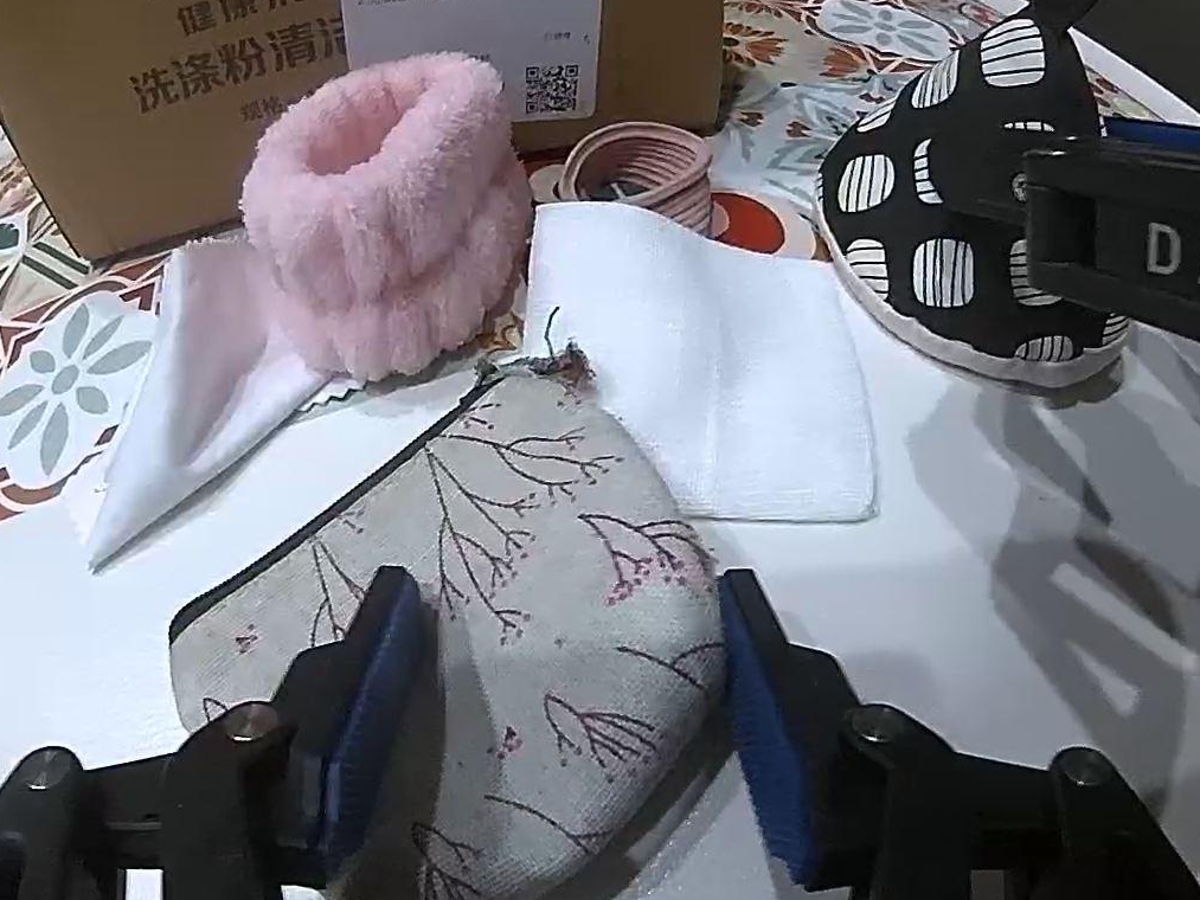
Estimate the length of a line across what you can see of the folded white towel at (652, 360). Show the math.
Physical span ≈ 8.1 cm
Endpoints: (520, 346), (865, 383)
Span in the image = √((865 − 520)² + (383 − 346)²) = 347 px
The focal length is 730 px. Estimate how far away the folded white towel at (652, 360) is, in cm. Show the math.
Depth = focal length × physical span ÷ span in the image = 730 × 8.1 ÷ 347 = 17.0 cm
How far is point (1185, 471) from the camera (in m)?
0.134
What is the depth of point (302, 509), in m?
0.151
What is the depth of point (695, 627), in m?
0.103
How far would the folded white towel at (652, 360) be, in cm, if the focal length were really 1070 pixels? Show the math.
Depth = focal length × physical span ÷ span in the image = 1070 × 8.1 ÷ 347 = 25.0 cm
